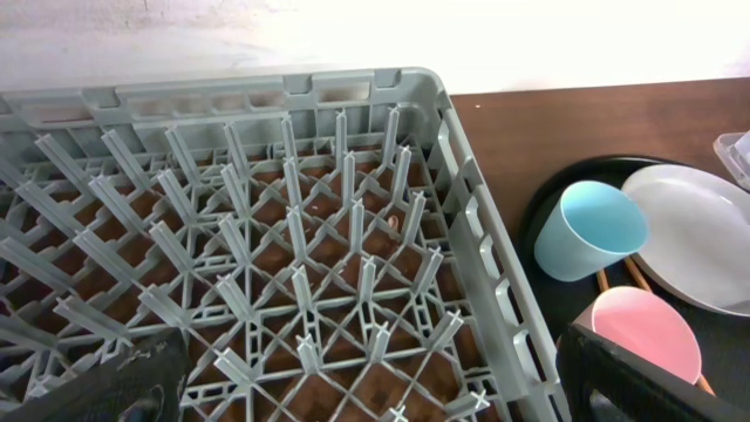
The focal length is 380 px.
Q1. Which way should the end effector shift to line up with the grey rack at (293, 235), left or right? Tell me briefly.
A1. For the grey rack at (293, 235), it's left.

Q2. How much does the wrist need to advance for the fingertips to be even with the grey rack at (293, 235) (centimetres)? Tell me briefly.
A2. About 23.6 centimeters, forward only.

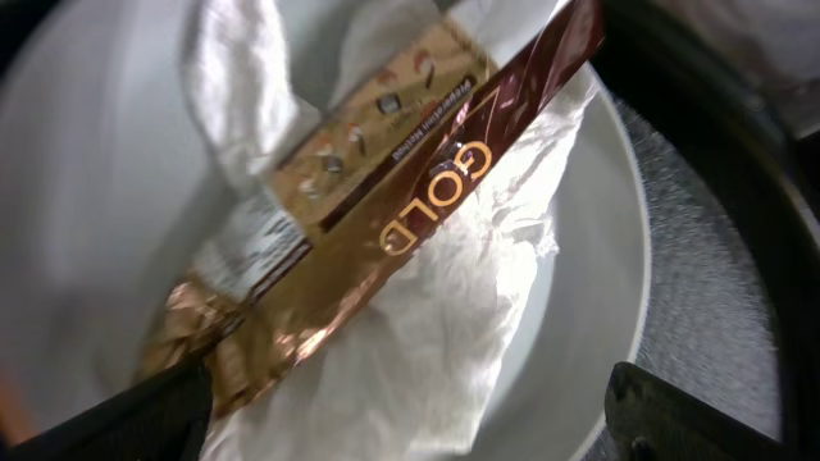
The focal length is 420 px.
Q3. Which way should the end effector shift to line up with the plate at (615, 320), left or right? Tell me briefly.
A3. For the plate at (615, 320), it's right.

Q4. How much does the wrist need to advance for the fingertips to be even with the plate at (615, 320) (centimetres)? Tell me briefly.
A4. About 3.3 centimeters, forward only.

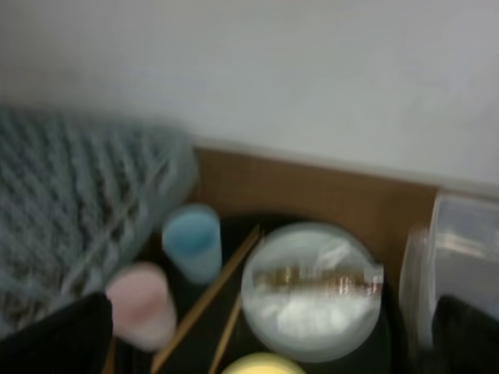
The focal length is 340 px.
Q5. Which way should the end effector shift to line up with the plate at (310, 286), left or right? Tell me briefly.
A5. For the plate at (310, 286), it's right.

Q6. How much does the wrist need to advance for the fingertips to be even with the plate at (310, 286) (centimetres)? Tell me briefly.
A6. About 29.0 centimeters, forward only.

